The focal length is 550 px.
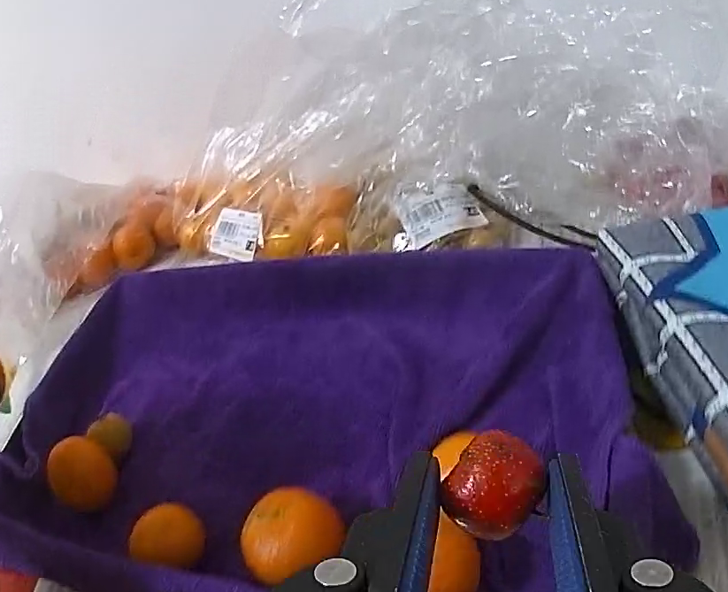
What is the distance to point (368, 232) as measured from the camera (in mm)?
367

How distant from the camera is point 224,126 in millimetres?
458

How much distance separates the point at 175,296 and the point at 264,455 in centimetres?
14.9

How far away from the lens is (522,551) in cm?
18.4

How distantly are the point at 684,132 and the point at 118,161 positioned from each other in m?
0.532

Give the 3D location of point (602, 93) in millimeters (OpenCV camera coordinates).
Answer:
(165, -151, 348)

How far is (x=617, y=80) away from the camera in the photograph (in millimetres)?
340

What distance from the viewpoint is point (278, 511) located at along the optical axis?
196 millimetres

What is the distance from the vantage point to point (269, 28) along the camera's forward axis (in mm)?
420

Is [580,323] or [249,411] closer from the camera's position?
[580,323]

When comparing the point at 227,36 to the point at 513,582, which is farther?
the point at 227,36

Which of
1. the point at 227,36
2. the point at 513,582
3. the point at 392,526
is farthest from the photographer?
the point at 227,36

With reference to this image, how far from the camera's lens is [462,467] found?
0.114 meters

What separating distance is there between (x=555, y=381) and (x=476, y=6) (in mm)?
286

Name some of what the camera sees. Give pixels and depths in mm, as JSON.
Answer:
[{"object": "small red fruit", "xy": [494, 484], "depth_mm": 107}]

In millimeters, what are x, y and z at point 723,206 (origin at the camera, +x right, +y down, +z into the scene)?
(214, -59, 276)

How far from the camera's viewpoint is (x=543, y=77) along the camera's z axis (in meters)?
0.356

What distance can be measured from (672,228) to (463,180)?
145 mm
